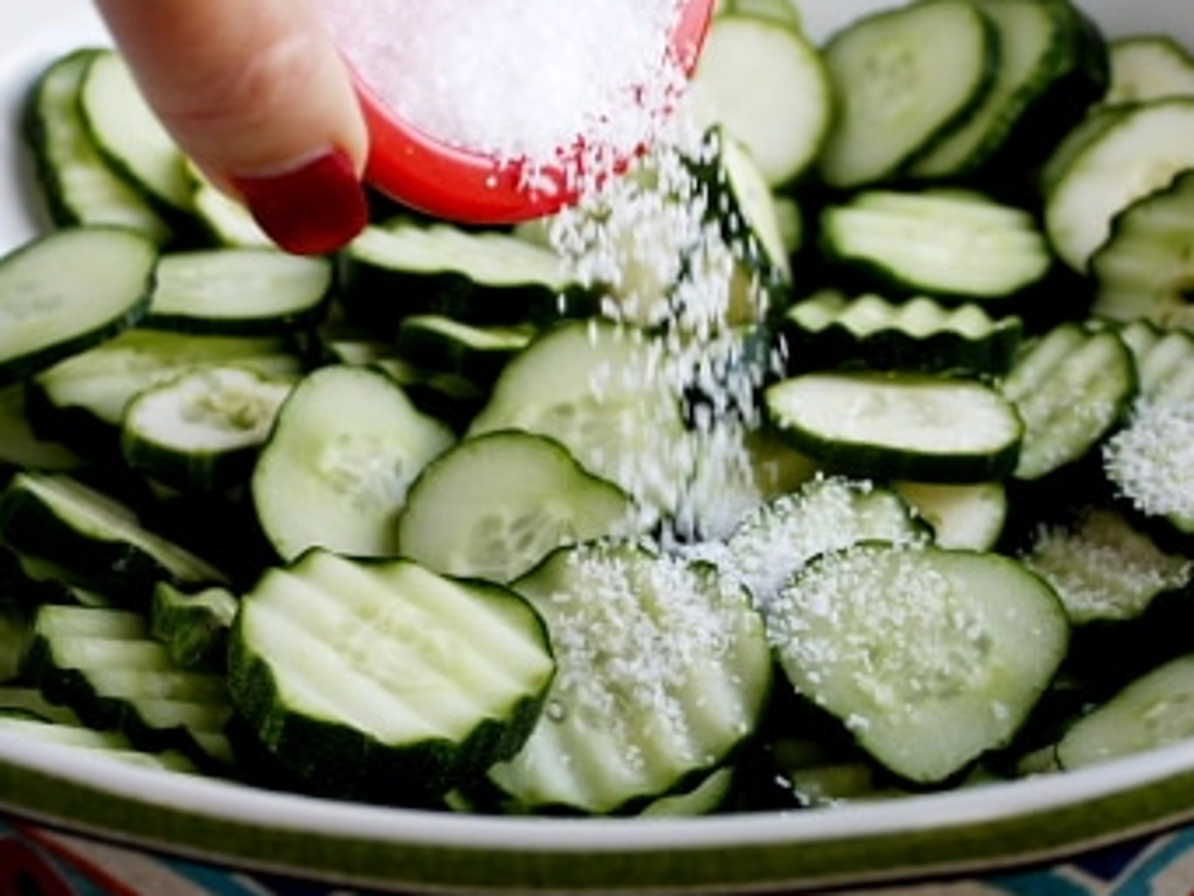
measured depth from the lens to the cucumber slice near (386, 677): 20.2 inches
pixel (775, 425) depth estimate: 23.2 inches
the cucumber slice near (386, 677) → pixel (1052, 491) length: 5.3 inches
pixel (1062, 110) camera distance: 26.5 inches
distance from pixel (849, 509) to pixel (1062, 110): 5.2 inches
